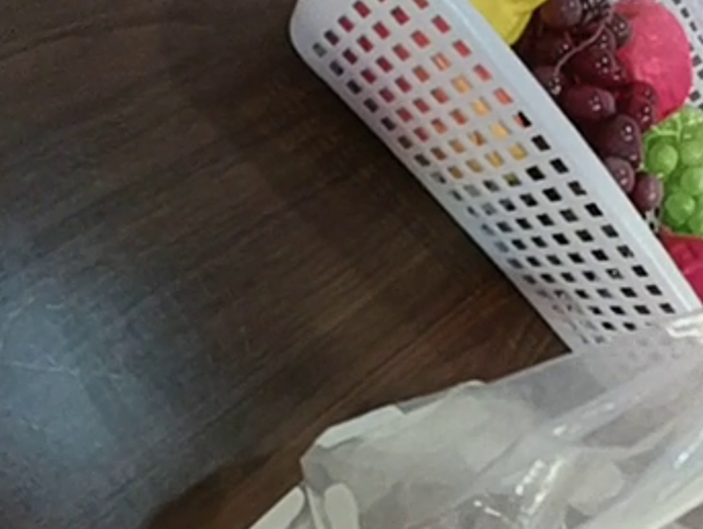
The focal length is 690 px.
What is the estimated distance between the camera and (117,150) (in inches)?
9.24

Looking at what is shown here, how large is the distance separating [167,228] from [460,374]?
0.14 m

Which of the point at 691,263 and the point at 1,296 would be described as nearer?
the point at 1,296

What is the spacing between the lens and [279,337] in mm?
251

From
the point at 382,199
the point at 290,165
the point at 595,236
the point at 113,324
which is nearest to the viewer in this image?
the point at 113,324

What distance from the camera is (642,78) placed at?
1.120 ft

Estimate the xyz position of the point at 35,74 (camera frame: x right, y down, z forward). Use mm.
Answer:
(-112, -69, 224)

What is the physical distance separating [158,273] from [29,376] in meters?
0.06

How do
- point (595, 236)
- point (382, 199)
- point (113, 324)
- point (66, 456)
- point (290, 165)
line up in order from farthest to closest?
1. point (382, 199)
2. point (290, 165)
3. point (595, 236)
4. point (113, 324)
5. point (66, 456)

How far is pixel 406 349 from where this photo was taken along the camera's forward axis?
28.3 cm

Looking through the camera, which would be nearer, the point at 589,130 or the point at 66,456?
the point at 66,456

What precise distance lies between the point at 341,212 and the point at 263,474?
11.0 centimetres

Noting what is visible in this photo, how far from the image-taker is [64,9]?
0.24 meters

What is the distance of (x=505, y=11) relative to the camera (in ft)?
0.94

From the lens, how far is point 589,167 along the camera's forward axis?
0.21m

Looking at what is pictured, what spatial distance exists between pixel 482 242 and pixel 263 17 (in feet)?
0.46

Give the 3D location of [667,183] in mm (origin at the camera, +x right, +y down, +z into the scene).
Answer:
(197, -54, 401)

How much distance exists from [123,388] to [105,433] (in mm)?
16

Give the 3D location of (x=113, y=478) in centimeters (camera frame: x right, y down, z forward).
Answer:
(-7.7, 6.6, 20.4)

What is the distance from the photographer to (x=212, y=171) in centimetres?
25.4

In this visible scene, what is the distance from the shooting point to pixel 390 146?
294 millimetres
